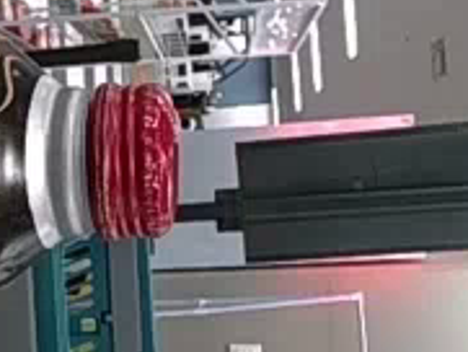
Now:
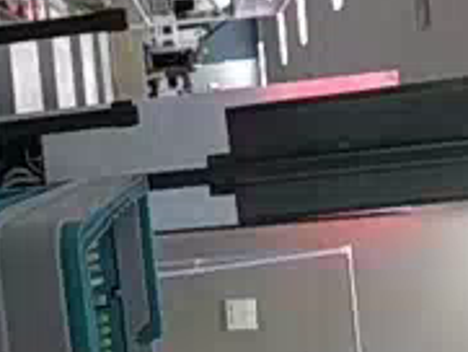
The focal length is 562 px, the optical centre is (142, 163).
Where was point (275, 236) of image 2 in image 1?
[283, 280]
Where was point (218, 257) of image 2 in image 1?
[224, 299]
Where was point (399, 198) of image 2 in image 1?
[416, 242]
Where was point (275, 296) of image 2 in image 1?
[282, 343]
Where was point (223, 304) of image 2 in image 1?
[227, 349]
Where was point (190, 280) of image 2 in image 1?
[193, 322]
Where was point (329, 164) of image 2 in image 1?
[342, 203]
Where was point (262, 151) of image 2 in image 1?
[272, 188]
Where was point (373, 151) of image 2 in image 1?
[388, 192]
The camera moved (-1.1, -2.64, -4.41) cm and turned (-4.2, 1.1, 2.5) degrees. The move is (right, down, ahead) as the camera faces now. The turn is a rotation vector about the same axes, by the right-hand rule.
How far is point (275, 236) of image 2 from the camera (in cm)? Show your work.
Match in image 1: (283, 280)
Lens distortion: small
Without the rotation = (283, 280) rotated by (4.2, -1.1, -2.5) degrees = (274, 231)
Shift in y = 231 - 236 = -5 px, too small to triangulate
Estimated depth ~ 227.6 cm
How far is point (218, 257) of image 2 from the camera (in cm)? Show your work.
Match in image 1: (224, 299)
Lens distortion: small
Without the rotation = (224, 299) rotated by (4.2, -1.1, -2.5) degrees = (217, 252)
Shift in y = 252 - 257 = -5 px, too small to triangulate
Estimated depth ~ 229.4 cm
